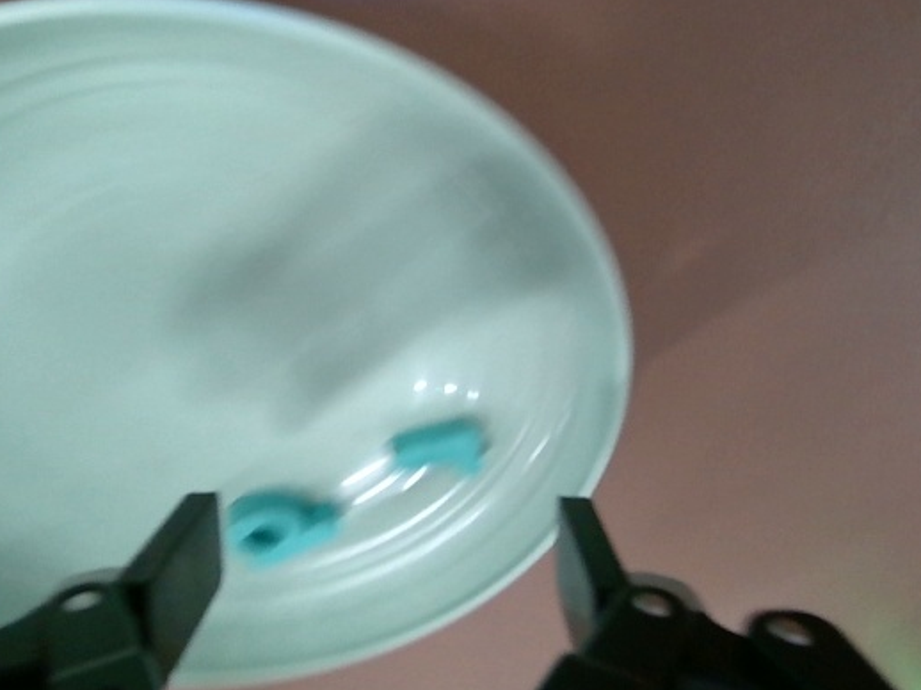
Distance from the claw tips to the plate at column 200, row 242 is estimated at 0.08 m.
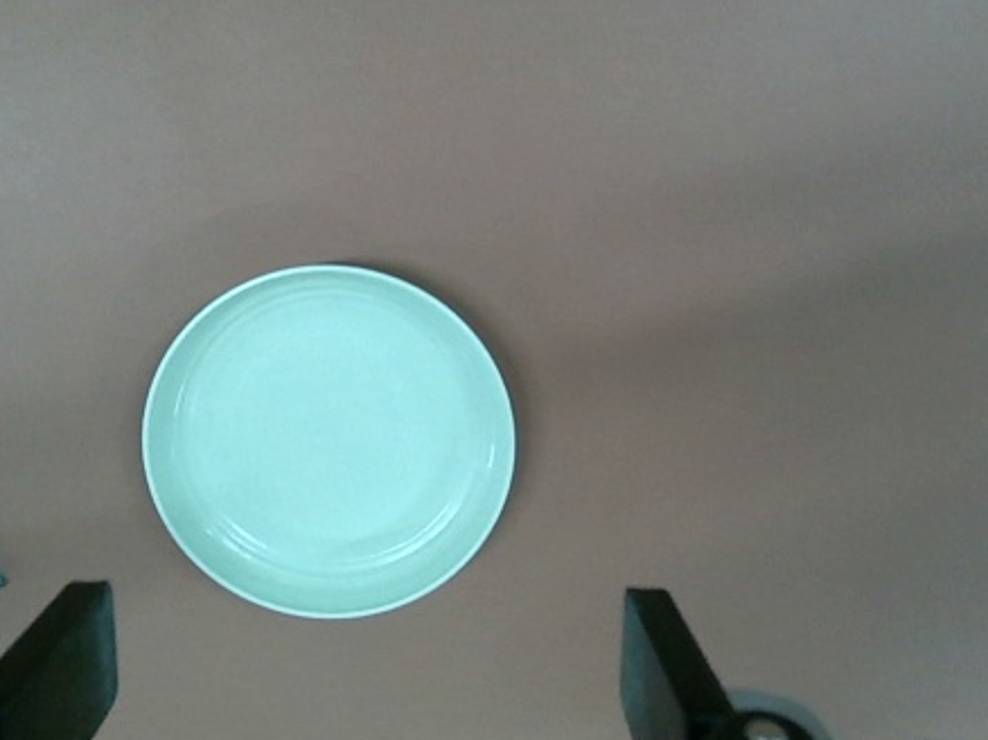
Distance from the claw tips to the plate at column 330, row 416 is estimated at 0.32 m.
